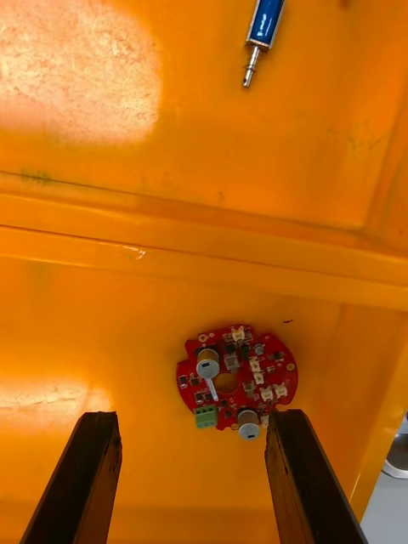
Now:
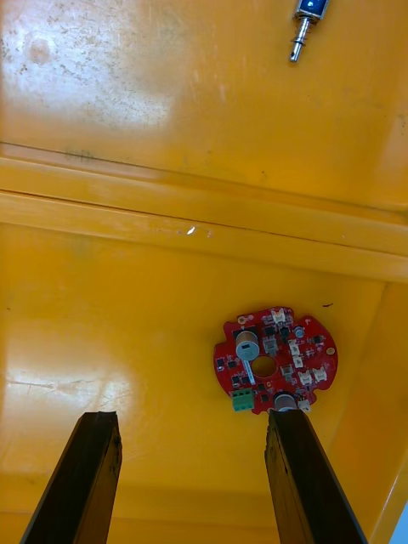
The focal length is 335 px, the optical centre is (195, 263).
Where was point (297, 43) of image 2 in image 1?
[249, 70]
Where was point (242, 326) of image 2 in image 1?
[203, 344]
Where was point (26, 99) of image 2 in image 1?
out of view
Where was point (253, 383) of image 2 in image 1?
[216, 400]
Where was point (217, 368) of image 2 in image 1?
[180, 385]
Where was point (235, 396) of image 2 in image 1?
[198, 413]
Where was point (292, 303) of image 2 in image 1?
[252, 320]
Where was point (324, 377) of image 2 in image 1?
[284, 393]
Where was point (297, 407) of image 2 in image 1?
[259, 422]
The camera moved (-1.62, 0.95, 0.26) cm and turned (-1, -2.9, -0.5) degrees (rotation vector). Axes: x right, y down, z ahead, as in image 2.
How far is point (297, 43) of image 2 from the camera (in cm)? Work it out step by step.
In image 1: (249, 70)
Lens distortion: small
Without the rotation = (249, 70) rotated by (1, 2.9, 0.5) degrees = (269, 61)
Parallax in x = 269 - 297 = -28 px
Pixels from centre = 269 - 195 = 74 px
Depth = (focal length * move right - pixels from centre * move ahead) / parallax = (335 * (-1.62) - 74 * 0.26) / (-28) = (-542.7 - 19.24) / (-28) = -561.94 / (-28) = 20.1 cm
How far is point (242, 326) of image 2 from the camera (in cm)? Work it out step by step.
In image 1: (203, 344)
Lens distortion: small
Without the rotation = (203, 344) rotated by (1, 2.9, 0.5) degrees = (219, 338)
Parallax in x = 219 - 242 = -23 px
Pixels from centre = 219 - 195 = 24 px
Depth = (focal length * move right - pixels from centre * move ahead) / parallax = (335 * (-1.62) - 24 * 0.26) / (-23) = (-542.7 - 6.24) / (-23) = -548.94 / (-23) = 23.9 cm
